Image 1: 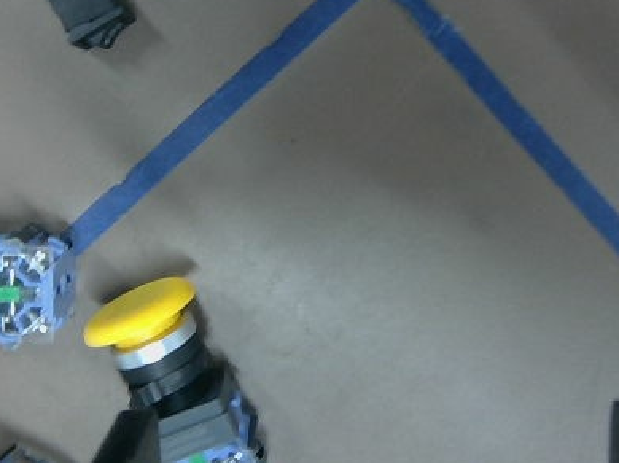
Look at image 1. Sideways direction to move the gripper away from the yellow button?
right
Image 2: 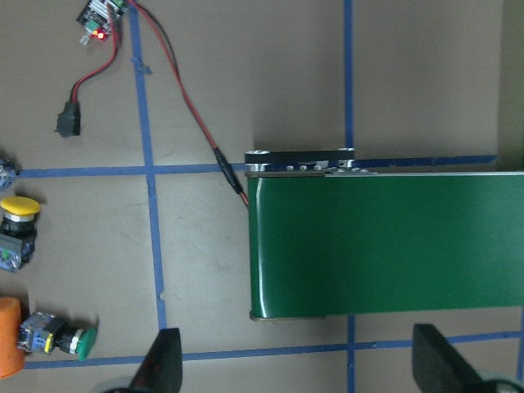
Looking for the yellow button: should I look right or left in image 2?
left
